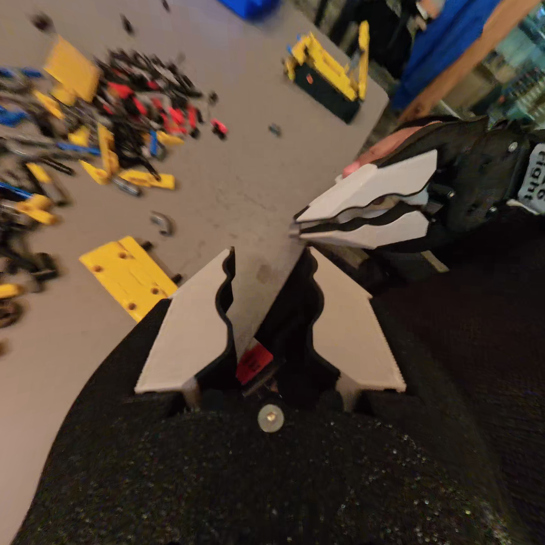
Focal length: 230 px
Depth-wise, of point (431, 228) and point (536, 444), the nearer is point (536, 444).
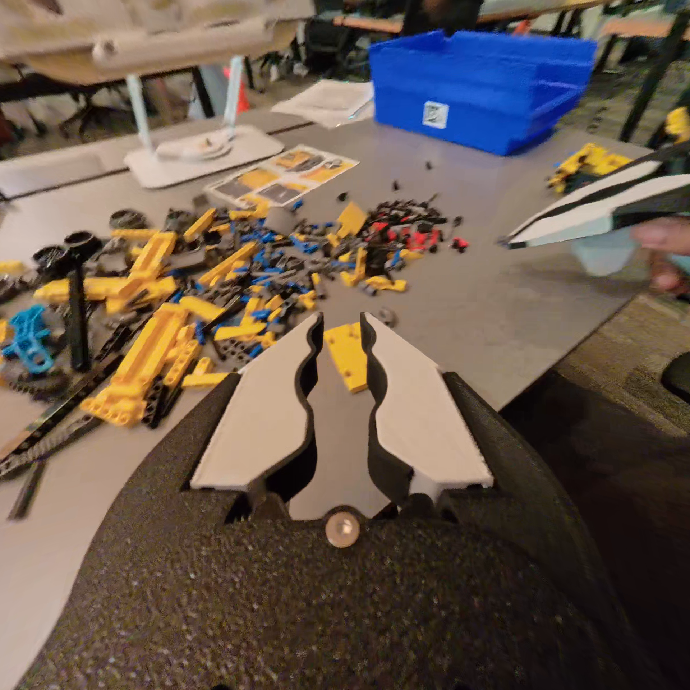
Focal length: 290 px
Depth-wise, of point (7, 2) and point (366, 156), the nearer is point (7, 2).
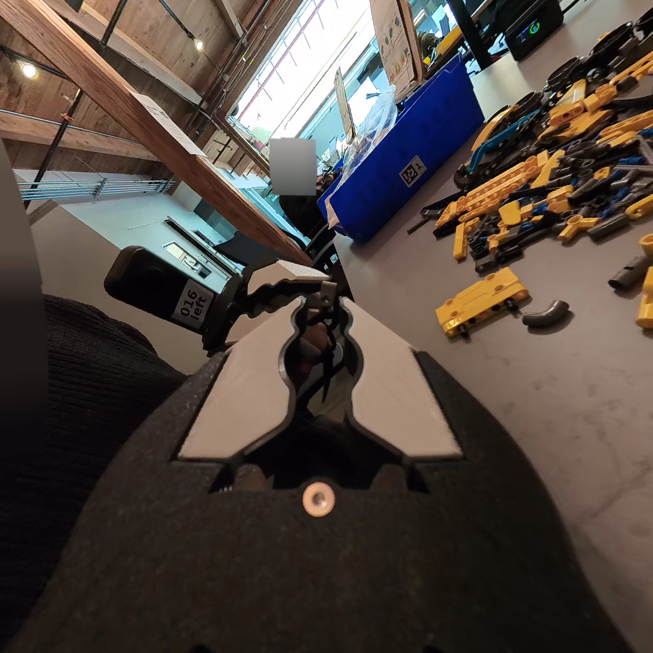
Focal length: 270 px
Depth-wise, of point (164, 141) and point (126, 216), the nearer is point (164, 141).
